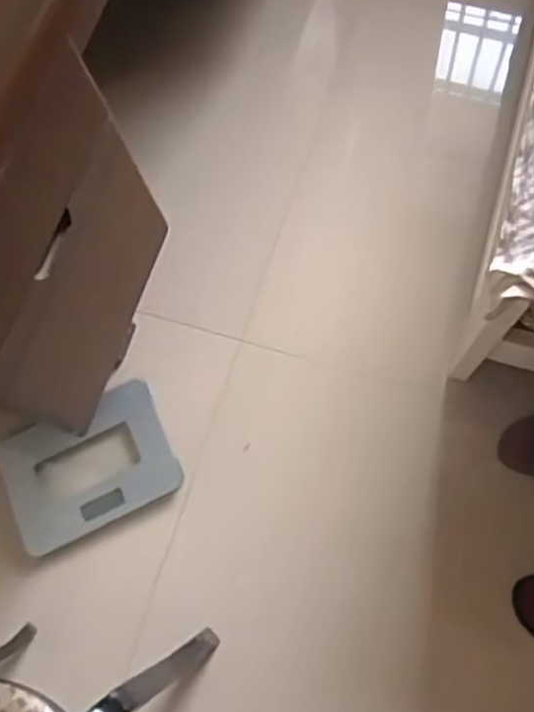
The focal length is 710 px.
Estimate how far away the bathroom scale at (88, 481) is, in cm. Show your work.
Edges: (8, 507), (165, 432)
True size ≈ 29.2 cm
Apparent size = √((165 − 8)² + (507 − 432)²) = 174 px
Distance = focal length × true size / apparent size = 710 × 29.2 / 174 = 119.1 cm
